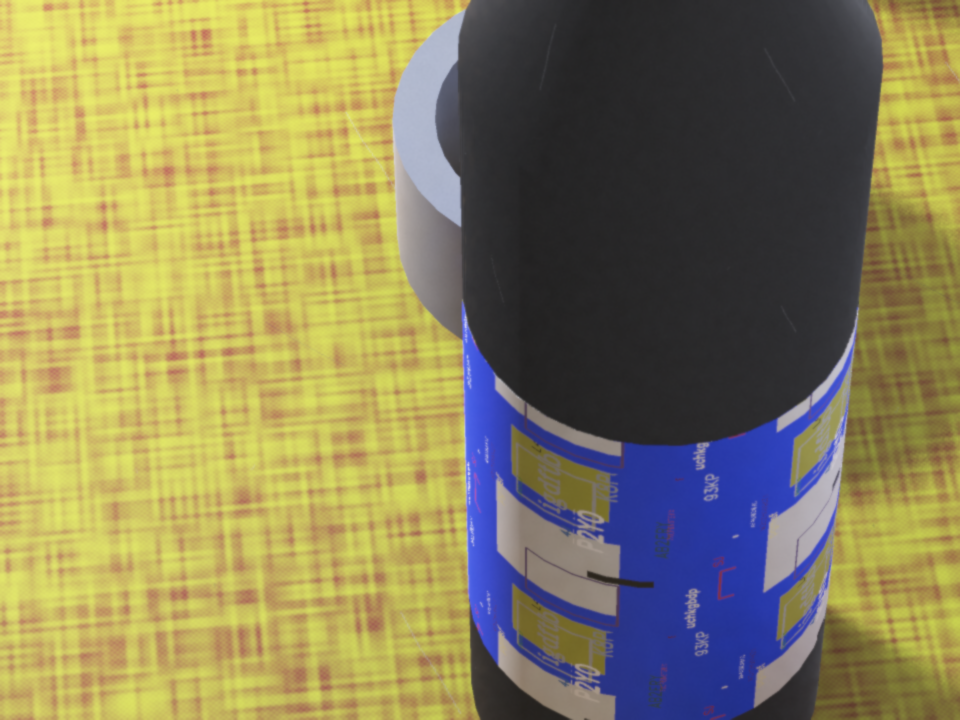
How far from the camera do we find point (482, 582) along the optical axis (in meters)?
0.934

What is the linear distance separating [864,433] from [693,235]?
0.261 m

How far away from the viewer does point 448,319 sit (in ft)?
3.482

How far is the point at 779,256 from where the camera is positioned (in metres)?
0.806

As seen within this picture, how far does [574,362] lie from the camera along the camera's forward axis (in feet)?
2.730

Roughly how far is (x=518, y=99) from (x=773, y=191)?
2.14 inches

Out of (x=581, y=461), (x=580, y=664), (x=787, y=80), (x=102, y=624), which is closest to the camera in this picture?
(x=787, y=80)

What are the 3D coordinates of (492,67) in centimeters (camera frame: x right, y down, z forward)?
(0.3, -5.9, 79.8)

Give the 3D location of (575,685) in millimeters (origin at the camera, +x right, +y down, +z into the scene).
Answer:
(23, 77, 929)

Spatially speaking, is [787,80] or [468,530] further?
[468,530]

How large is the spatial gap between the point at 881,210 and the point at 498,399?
25.4 centimetres

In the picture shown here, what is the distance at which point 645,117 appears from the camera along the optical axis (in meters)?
0.779

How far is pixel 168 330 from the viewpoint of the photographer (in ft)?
3.498

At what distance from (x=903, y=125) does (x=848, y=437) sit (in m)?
0.112

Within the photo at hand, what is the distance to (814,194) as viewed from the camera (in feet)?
2.617

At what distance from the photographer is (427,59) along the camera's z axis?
1061 millimetres

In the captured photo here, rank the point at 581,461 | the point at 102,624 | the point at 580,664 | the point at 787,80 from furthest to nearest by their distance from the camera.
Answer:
the point at 102,624 > the point at 580,664 > the point at 581,461 > the point at 787,80

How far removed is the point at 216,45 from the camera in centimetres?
113.0

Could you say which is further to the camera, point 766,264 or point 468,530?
point 468,530

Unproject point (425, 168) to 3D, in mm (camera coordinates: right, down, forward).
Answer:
(-14, -50, 1037)

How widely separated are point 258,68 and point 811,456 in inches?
11.89

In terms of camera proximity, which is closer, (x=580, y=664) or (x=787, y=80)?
(x=787, y=80)

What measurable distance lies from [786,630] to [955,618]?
0.094 m
